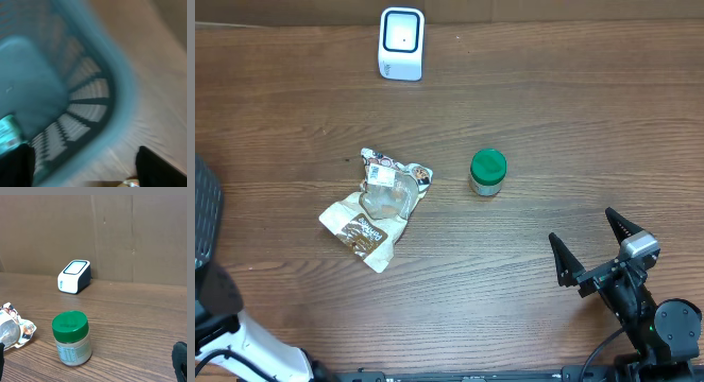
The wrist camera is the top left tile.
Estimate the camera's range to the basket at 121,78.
Approx. 179 mm.

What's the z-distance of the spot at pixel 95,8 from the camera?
Approx. 487 mm.

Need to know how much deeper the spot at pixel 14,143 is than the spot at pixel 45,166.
Approx. 169 mm.

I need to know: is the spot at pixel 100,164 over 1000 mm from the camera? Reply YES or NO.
NO.

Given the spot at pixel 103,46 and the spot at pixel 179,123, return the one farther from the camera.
The spot at pixel 179,123.

